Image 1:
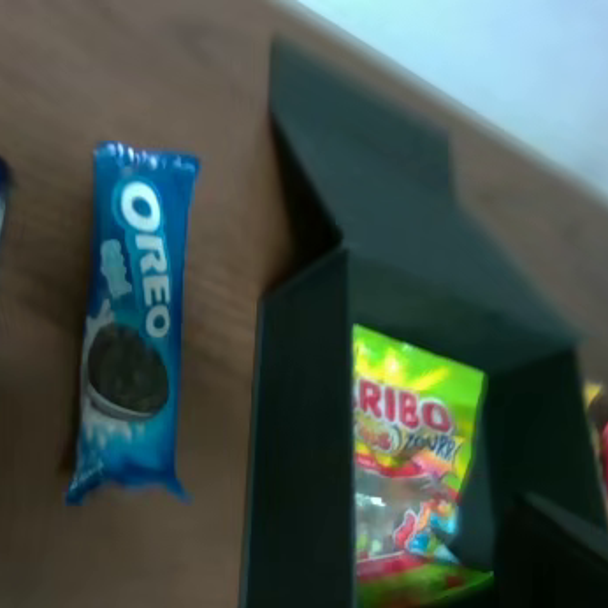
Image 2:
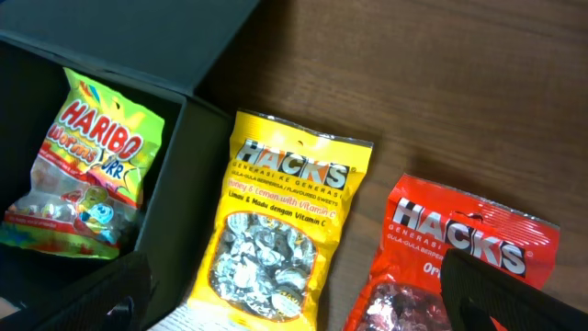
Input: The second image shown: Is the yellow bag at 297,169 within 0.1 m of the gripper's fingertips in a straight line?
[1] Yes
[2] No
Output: 2
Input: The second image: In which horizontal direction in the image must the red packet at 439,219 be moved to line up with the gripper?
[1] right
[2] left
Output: 2
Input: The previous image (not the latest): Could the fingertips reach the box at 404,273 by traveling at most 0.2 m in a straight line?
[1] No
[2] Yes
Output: 1
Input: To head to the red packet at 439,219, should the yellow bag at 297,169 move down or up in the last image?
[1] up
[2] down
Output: 2
